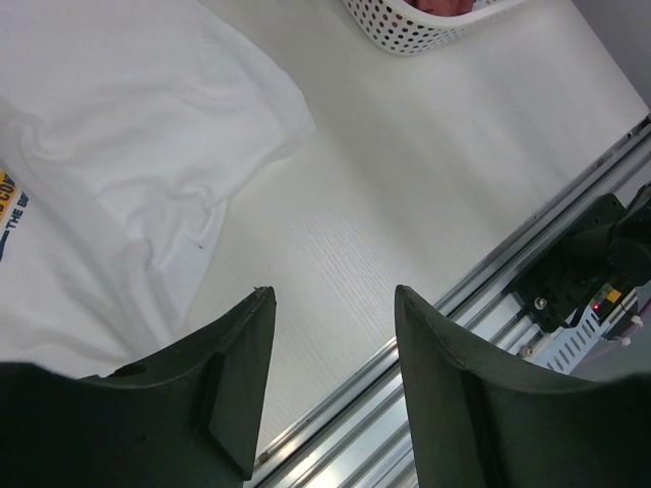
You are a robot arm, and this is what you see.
Find which of pixel (523,90) and pixel (393,373) lies farther from the camera.
a. pixel (393,373)
b. pixel (523,90)
Answer: b
which is deeper pixel (316,112) or pixel (251,96)
a. pixel (251,96)
b. pixel (316,112)
Answer: b
What's the distance from my viewpoint to pixel (494,201)?
a. 0.884 m
b. 0.451 m
Answer: b
